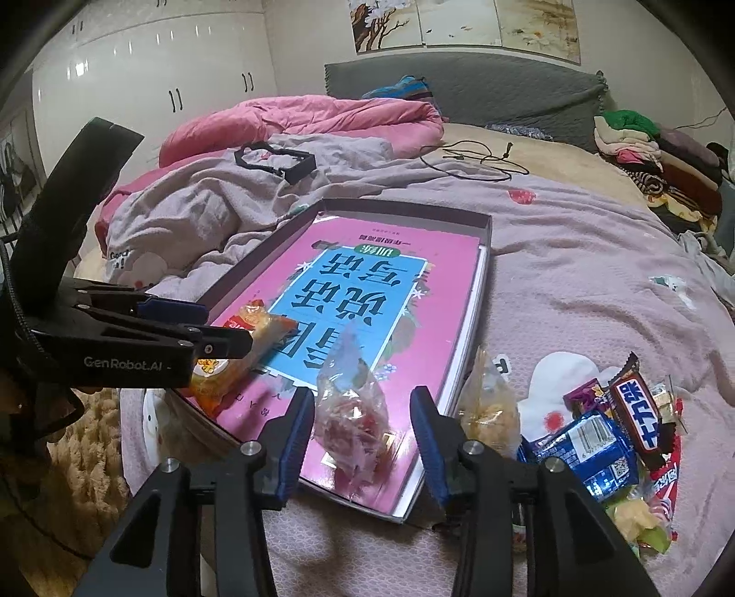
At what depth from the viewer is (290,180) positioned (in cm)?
41.2

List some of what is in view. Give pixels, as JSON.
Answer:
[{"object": "clear candy bag", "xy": [352, 403]}]

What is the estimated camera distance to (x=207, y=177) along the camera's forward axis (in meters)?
0.362

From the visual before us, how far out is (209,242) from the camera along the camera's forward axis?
0.360 metres

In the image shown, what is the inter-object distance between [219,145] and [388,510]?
0.891 metres

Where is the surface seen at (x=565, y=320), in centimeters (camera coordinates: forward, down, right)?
(19.2, 0.0, 16.8)

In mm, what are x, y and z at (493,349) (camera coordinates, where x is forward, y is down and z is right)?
(191, 21, 94)

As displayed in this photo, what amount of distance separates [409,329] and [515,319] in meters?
0.088

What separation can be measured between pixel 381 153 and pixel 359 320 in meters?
0.521

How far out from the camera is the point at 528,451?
5.07 inches

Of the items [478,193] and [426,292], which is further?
[478,193]

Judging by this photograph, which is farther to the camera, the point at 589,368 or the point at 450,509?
the point at 589,368

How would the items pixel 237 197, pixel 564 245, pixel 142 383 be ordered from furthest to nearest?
pixel 237 197, pixel 564 245, pixel 142 383

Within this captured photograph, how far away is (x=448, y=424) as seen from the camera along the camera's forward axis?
0.292 feet

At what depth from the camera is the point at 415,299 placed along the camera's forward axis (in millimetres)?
234

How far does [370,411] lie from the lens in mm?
100

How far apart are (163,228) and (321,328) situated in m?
0.297

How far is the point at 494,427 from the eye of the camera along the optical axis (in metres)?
0.113
